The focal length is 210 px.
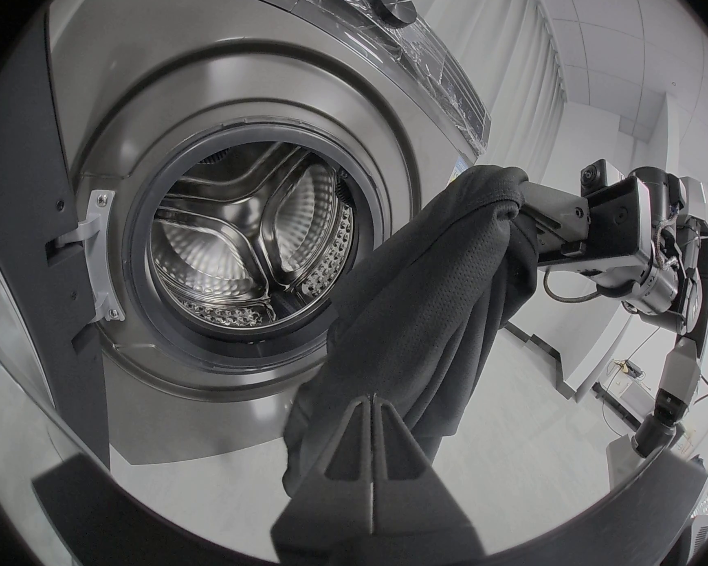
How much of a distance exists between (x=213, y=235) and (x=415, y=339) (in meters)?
0.52

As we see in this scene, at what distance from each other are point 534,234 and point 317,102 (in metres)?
0.23

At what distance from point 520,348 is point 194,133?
246.8cm

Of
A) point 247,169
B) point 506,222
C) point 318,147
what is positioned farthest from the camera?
point 247,169

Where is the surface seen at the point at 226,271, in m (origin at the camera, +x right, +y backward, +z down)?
(-0.327, -0.499, -0.030)

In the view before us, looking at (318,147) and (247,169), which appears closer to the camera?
(318,147)

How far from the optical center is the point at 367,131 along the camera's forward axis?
22.9cm

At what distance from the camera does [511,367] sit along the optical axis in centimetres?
127.8

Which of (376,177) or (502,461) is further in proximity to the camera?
(502,461)

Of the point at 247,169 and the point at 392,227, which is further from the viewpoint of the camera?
the point at 247,169

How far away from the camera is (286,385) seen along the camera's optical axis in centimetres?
37.3

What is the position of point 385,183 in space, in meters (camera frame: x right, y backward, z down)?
(0.044, -0.287, -0.144)

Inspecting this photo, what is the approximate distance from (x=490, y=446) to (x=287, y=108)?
112.1 centimetres

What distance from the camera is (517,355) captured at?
1.51 meters

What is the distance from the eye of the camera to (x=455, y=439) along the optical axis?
62.4cm

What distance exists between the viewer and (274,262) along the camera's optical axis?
22.68 inches

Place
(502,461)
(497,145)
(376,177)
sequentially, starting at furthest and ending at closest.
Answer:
(497,145), (502,461), (376,177)

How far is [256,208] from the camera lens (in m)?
0.47

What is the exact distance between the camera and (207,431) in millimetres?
310

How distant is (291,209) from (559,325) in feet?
8.64

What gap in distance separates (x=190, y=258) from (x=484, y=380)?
4.724 feet

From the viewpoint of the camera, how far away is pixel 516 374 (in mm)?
1222

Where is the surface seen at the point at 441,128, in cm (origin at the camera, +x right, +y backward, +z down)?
(13.2, -26.8, -24.1)
